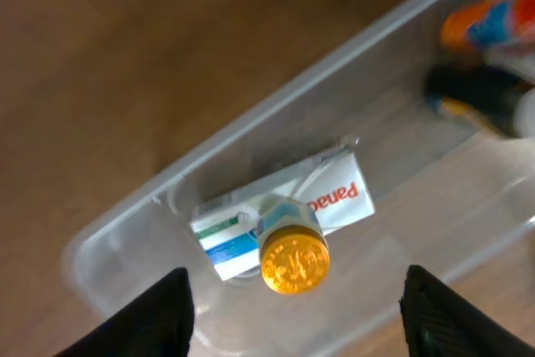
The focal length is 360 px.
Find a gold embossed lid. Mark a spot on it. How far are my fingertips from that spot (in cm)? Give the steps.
Where the fingertips would meet: pixel (297, 285), depth ≈ 9.5 cm
Gold embossed lid: pixel (294, 251), depth ≈ 20.1 cm
Forward = object depth - fingertip depth = 20.1 - 9.5 = 10.6 cm
Right of the fingertips ≈ -0.3 cm
Down from the fingertips ≈ 1.8 cm
Distance = √(forward² + right² + down²) = √(10.6² + (-0.3)² + 1.8²) = 10.8 cm
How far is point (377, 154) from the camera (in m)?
0.278
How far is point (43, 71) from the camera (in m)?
0.243
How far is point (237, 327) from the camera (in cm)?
30.9
